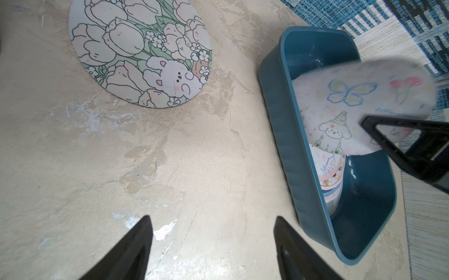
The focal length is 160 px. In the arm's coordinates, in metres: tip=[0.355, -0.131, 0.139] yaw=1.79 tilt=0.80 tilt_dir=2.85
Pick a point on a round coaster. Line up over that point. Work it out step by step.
Round coaster: pixel (141, 42)
Spot straight below the gripper: (176, 197)
Error right in the image ~ -0.054 m
Error up in the image ~ 0.183 m
Image right, in the arm's axes = (cos(yaw), sin(yaw)) = (cos(1.79), sin(1.79)) = (-0.217, 0.976)
Image up, in the arm's axes = (-sin(yaw), cos(yaw)) = (-0.976, -0.217)
Move = error right * image right + error up * image up = -0.054 * (-0.217, 0.976) + 0.183 * (-0.976, -0.217) = (-0.167, -0.092) m
Target = tip + move = (0.355, -0.131) + (-0.167, -0.092) = (0.188, -0.223) m
Distance to move = sqrt((-0.167)**2 + (-0.092)**2) = 0.191 m
Lined up to begin with (within 0.02 m)? 0.191 >= 0.02, so no
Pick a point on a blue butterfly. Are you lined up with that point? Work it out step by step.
Blue butterfly: pixel (345, 93)
Spot straight below the gripper: (176, 197)
Error right in the image ~ 0.232 m
Error up in the image ~ 0.138 m
Image right, in the arm's axes = (cos(yaw), sin(yaw)) = (cos(1.79), sin(1.79)) = (-0.217, 0.976)
Image up, in the arm's axes = (-sin(yaw), cos(yaw)) = (-0.976, -0.217)
Move = error right * image right + error up * image up = 0.232 * (-0.217, 0.976) + 0.138 * (-0.976, -0.217) = (-0.185, 0.196) m
Target = tip + move = (0.355, -0.131) + (-0.185, 0.196) = (0.170, 0.065) m
Distance to move = sqrt((-0.185)**2 + 0.196**2) = 0.270 m
Lined up (within 0.02 m)? 0.270 >= 0.02, so no
